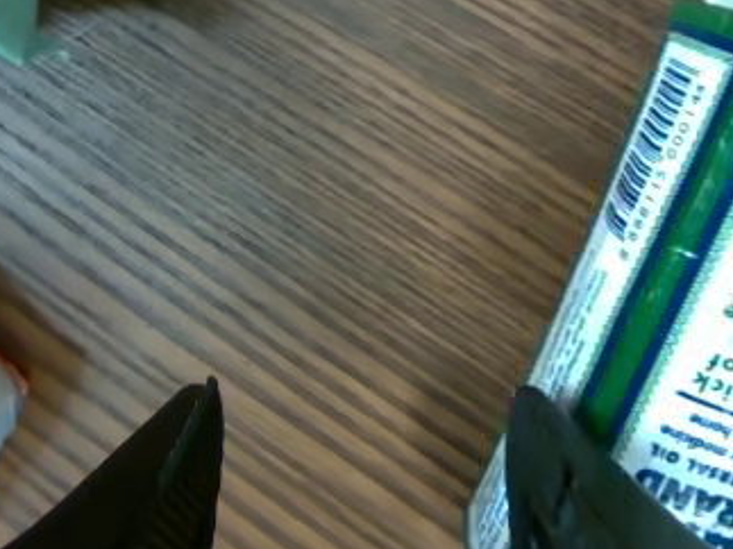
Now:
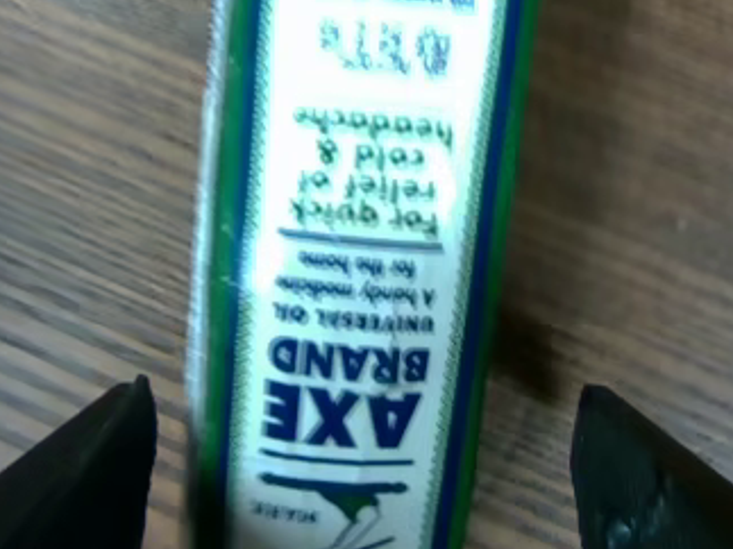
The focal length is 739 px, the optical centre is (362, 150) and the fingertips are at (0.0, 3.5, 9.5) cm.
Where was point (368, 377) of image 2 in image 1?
[712, 516]
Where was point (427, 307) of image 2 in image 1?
out of view
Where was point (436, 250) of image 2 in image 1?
out of view
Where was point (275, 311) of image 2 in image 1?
[652, 449]
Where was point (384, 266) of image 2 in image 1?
out of view
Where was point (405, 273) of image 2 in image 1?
out of view
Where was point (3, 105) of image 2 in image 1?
[376, 173]
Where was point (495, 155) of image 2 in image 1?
out of view
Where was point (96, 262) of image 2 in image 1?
[430, 318]
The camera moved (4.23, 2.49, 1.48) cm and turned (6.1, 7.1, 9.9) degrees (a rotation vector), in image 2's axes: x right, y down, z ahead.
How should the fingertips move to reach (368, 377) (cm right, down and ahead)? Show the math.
Same point in image 1: (712, 516)
Lens distortion: small
With the camera's turn undone = (712, 516) rotated by (-6.1, -7.1, -9.9) degrees = (685, 536)
Disparity in x = 685 − 368 = 317 px
Pixels from centre = 685 − 362 = 323 px
Depth = (focal length × move right − pixels from centre × move ahead) / disparity = (739 × 4.23 − 323 × 1.48) / 317 = (3125.97 − 478.04) / 317 = 2647.93 / 317 = 8.4 cm
Right of the camera = (x − centre x) × depth / focal length = (368 − 362) × 8.4 / 739 = 0.1 cm
Down from the camera = (y − centre y) × depth / focal length = (377 − 150) × 8.4 / 739 = 2.6 cm
From the fingertips = (right, down, depth) − fingertips = (0.1, 2.6, 8.4) − (0.0, 3.5, 9.5) = (0.1, -0.9, -1.1) cm
Between the fingers? maybe
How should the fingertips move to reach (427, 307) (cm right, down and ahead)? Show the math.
Same point in image 1: out of view, so can't triangulate
Estimated depth ≈ 7.7 cm
Right of the camera = (x − centre x) × depth / focal length = (427 − 362) × 7.7 / 739 = 0.7 cm
Down from the camera = (y − centre y) × depth / focal length = (307 − 150) × 7.7 / 739 = 1.6 cm
From the fingertips = (right, down, depth) − fingertips = (0.7, 1.6, 7.7) − (0.0, 3.5, 9.5) = (0.7, -1.9, -1.8) cm
Between the fingers? no
